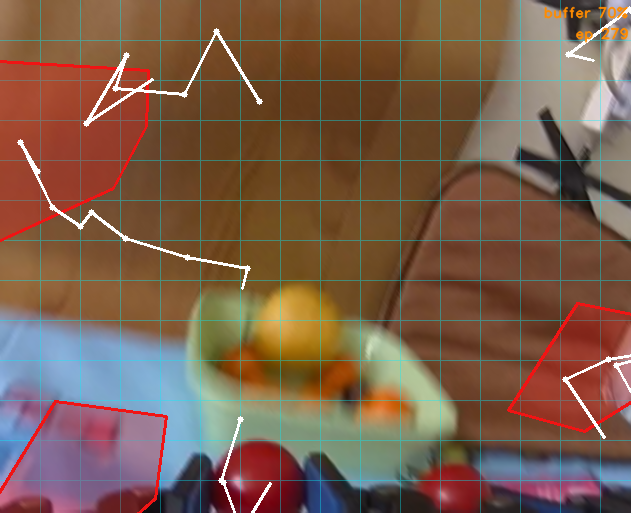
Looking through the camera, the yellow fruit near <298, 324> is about 38.1 centimeters away.
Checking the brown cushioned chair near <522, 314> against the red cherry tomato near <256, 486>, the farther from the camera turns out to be the brown cushioned chair.
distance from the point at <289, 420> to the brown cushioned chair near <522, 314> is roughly 37.9 centimeters
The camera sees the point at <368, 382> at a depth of 42.7 centimeters.
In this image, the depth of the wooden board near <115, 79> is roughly 38.2 centimeters.
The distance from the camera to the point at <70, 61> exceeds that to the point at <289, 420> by 9.6 centimeters.
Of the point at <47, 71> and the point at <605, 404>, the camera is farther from the point at <605, 404>.
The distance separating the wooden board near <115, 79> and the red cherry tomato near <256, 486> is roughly 35.8 centimeters.
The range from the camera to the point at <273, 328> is 38.3 centimeters.
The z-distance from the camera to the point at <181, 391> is 35.0 centimeters.
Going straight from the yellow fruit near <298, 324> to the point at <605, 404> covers 46.5 centimeters.
